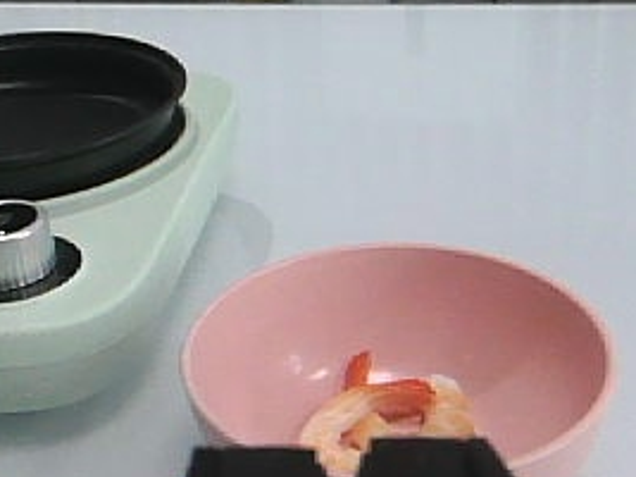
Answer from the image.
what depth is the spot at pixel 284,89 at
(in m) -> 0.729 meters.
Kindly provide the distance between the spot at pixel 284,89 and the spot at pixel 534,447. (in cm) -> 40.1 centimeters.
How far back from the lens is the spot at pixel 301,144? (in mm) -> 652 millimeters.
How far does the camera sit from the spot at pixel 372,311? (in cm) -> 41.6 centimeters.
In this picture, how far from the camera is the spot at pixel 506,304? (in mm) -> 403 millimeters.
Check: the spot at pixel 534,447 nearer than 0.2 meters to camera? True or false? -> False.
